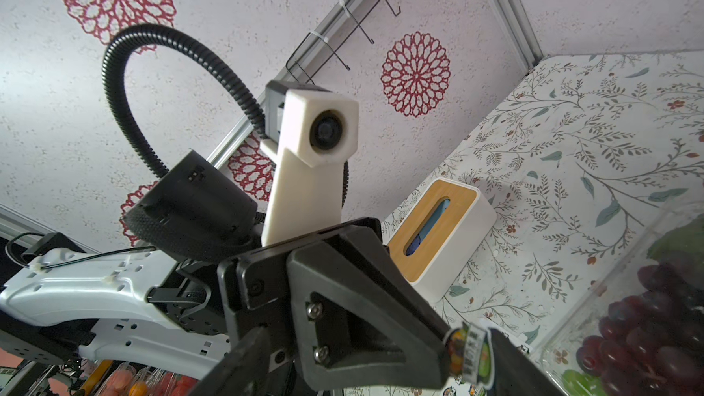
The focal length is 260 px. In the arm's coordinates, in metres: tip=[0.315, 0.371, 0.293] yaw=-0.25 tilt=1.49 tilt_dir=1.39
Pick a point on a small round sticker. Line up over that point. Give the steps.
Small round sticker: pixel (471, 352)
Going straight down, the gripper lands at: (399, 360)
Offset right in the image ≈ 0.027 m
Offset up in the image ≈ -0.004 m
Image right, in the arm's axes = (cos(yaw), sin(yaw)) = (cos(-0.25), sin(-0.25)) = (0.969, -0.247)
Image up, in the arm's axes = (-sin(yaw), cos(yaw)) = (0.247, 0.969)
Move = offset right × image right + offset up × image up = 0.027 × (0.969, -0.247) + (-0.004) × (0.247, 0.969) = (0.025, -0.011) m
New position = tip + move = (0.315, 0.371) + (0.025, -0.011) = (0.340, 0.360) m
Distance to move = √(0.025² + (-0.011)²) = 0.027 m
Lined up before the move (within 0.02 m)? 0.027 ≥ 0.02, so no
